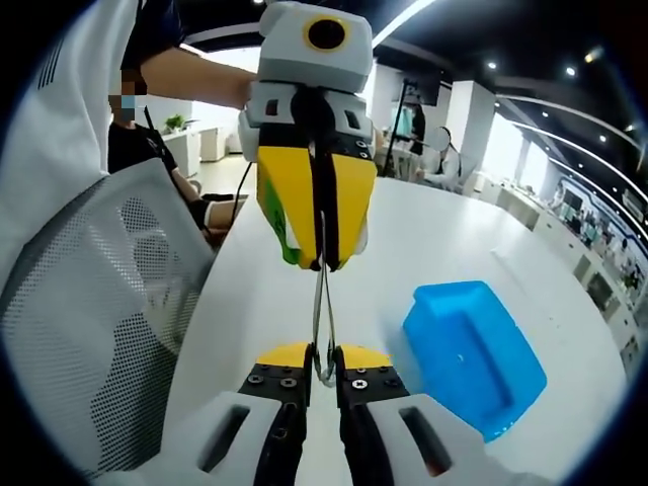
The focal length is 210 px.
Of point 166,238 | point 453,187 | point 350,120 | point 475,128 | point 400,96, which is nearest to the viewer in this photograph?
point 350,120

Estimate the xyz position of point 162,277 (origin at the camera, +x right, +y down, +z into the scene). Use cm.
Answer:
(-19.6, 3.6, 19.9)

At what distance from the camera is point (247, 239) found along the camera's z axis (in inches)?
12.67

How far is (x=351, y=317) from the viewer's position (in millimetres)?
227

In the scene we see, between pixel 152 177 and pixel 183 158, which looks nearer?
pixel 152 177

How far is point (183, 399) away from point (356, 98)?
27.5 cm

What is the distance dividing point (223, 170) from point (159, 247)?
10.983ft

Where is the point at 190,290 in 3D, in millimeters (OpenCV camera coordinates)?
(-178, 56, 237)

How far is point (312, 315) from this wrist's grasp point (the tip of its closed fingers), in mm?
99

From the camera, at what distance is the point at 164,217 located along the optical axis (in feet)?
0.675

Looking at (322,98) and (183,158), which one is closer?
(322,98)

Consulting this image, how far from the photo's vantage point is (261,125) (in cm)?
9.1

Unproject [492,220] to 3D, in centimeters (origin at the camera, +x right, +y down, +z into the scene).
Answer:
(63.5, -10.5, 63.4)

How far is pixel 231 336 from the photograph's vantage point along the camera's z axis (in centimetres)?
18.2

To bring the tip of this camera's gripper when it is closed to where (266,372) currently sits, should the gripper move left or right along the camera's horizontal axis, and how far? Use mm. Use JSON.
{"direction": "left", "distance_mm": 29}

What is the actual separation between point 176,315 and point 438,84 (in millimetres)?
2065

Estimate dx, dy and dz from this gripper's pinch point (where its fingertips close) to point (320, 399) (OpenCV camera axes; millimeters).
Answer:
(-9, 64, 20)

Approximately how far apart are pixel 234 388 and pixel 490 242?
24.60 inches

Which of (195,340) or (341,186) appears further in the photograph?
(195,340)

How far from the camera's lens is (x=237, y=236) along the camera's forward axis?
32.5cm

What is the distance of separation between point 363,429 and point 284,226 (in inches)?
3.16

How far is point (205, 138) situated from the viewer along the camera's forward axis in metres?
3.028

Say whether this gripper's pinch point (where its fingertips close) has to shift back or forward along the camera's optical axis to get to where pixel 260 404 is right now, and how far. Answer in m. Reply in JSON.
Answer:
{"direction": "back", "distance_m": 0.071}

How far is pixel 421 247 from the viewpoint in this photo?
37.4 centimetres

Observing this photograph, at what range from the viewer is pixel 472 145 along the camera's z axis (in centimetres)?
302.7

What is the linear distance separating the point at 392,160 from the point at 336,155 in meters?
2.323

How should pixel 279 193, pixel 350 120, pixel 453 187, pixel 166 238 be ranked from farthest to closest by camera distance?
pixel 453 187, pixel 166 238, pixel 350 120, pixel 279 193
